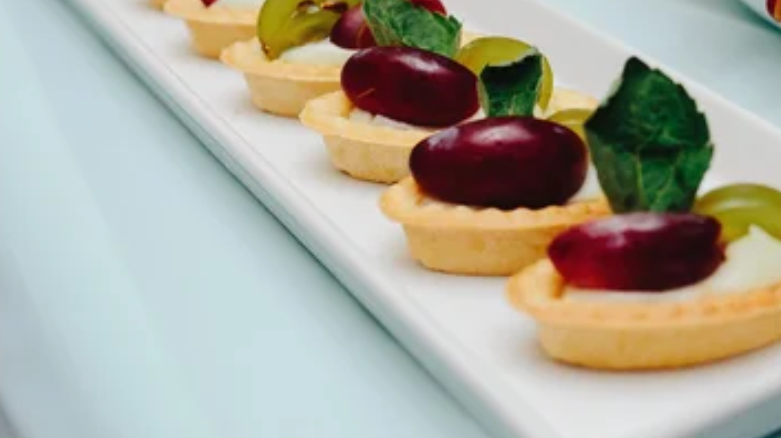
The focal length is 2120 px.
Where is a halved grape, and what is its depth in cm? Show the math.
Pixel: (501, 164)
Endpoints: (412, 164), (585, 162)
Size in the image = √((585 - 412)² + (164 - 162)²) = 173 px
Actual size ≈ 3.8 cm
Distance from the camera = focal length · actual size / size in the image = 2120 · 3.8 / 173 = 46.6 cm
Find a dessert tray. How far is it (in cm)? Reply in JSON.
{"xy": [478, 317], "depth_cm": 45.5}
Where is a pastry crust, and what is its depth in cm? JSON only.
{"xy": [675, 319], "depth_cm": 42.2}
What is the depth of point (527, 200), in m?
0.464
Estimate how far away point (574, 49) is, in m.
0.575
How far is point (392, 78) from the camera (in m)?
0.505
